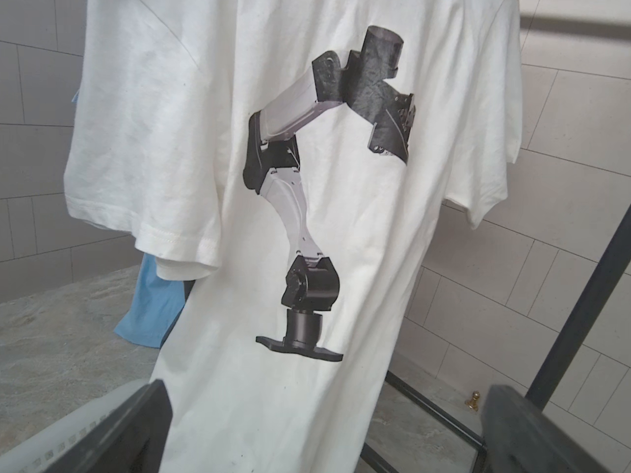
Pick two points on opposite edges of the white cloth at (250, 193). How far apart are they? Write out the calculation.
Real size ≈ 45.6 cm
Edges: (66, 193), (506, 193)
Size in pixels = 506 − 66 = 440 px
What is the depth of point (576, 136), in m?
0.515
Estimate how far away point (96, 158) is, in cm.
27.8
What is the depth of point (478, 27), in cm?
36.2
